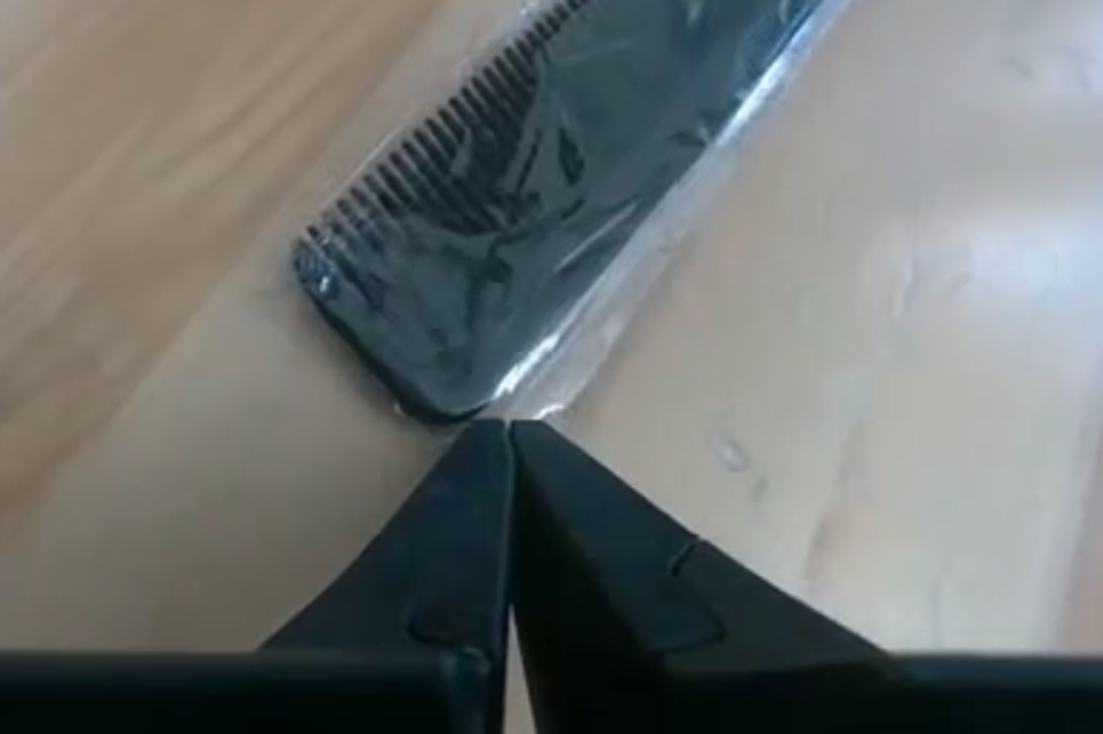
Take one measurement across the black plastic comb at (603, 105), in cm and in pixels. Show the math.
Actual size ~ 3.5 cm
Opposite edges: (516, 22), (690, 187)
Size in pixels = sqrt((690 - 516)**2 + (187 - 22)**2) = 240 px
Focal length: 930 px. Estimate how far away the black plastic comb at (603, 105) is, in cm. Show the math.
Depth = focal length * actual size / size in pixels = 930 * 3.5 / 240 = 13.6 cm
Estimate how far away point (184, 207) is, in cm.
11.5
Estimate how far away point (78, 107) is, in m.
0.11
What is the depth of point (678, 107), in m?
0.14
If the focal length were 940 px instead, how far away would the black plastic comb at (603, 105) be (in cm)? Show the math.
Depth = focal length * actual size / size in pixels = 940 * 3.5 / 240 = 13.7 cm
